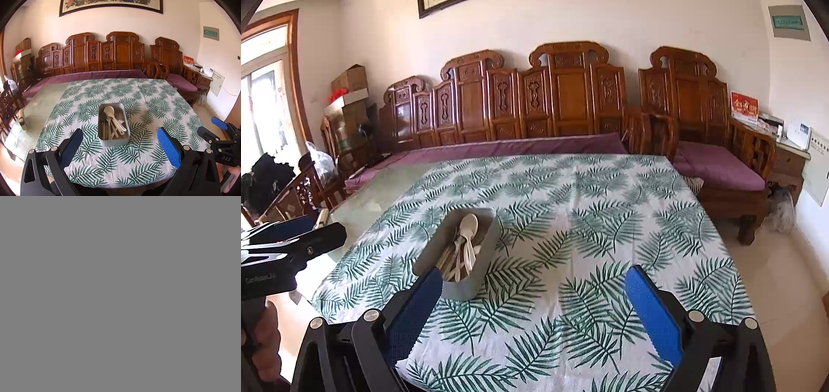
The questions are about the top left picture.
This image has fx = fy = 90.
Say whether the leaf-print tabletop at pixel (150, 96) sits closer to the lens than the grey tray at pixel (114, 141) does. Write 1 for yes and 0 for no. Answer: 0
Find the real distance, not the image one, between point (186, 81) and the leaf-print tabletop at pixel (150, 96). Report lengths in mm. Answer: 1066 mm
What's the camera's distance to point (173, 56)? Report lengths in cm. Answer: 134.3 cm
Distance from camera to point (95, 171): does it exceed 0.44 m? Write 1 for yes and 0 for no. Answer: 0
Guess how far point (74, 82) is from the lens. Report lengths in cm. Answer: 79.9 cm
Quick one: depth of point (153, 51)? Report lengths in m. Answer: 1.322 m
